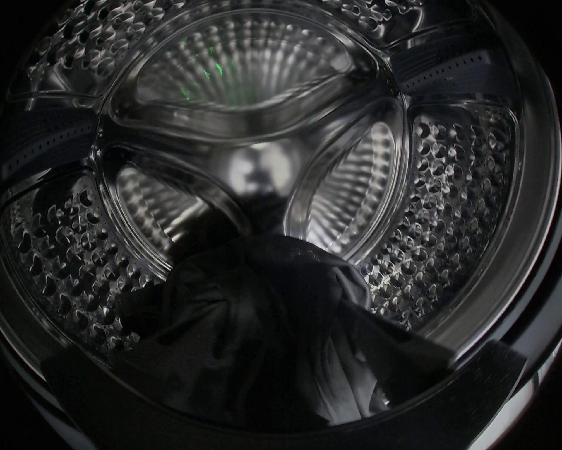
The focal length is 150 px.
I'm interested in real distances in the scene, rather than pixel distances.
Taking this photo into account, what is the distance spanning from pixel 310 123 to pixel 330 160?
53 millimetres

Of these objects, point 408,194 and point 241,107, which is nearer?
point 241,107

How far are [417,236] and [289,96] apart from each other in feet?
0.908

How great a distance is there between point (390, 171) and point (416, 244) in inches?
5.43

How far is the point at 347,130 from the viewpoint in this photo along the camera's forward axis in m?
0.165

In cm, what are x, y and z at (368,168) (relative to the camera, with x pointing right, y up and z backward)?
(15.0, 9.5, -22.7)

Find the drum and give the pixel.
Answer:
[252, 88]

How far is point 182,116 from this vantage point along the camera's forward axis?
0.126 m

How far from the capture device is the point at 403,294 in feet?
0.614

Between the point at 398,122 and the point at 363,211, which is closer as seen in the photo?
the point at 398,122

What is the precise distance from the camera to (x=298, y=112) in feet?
0.466

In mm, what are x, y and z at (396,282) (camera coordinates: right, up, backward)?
(197, -98, -209)

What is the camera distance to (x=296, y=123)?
0.476ft

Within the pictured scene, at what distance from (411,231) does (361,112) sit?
0.677ft

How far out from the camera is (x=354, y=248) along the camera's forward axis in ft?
0.965

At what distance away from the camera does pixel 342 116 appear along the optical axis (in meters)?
0.155

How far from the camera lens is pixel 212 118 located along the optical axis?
5.14 inches

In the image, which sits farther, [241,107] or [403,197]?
[403,197]
